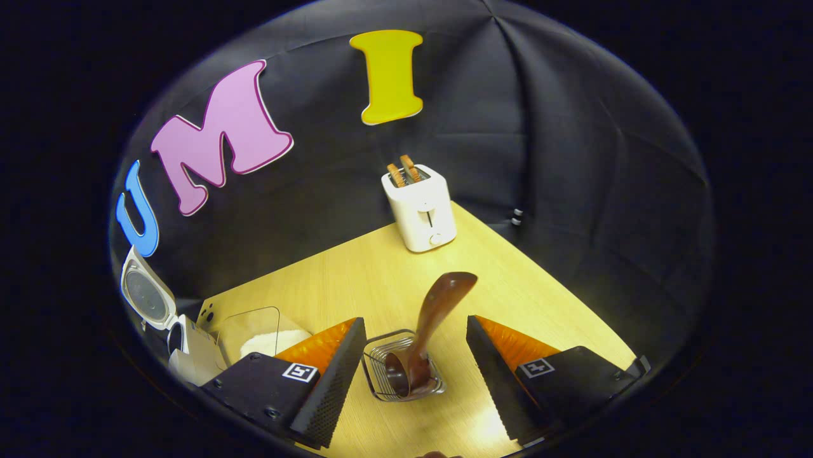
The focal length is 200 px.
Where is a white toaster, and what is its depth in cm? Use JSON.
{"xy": [419, 201], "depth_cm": 39.1}
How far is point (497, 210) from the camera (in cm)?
64.6
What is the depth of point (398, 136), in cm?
45.0
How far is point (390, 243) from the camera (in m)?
0.55
